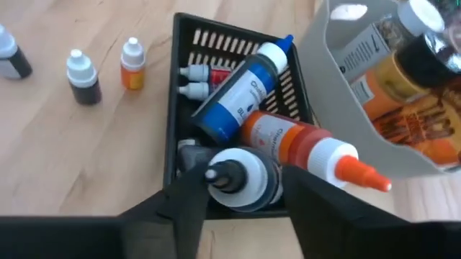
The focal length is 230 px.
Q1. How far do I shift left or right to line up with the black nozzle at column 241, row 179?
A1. Left by 0.2 inches

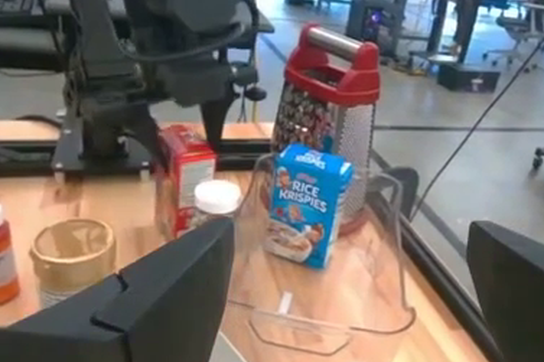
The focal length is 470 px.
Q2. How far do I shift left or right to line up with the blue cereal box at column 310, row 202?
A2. Left by 0.7 inches

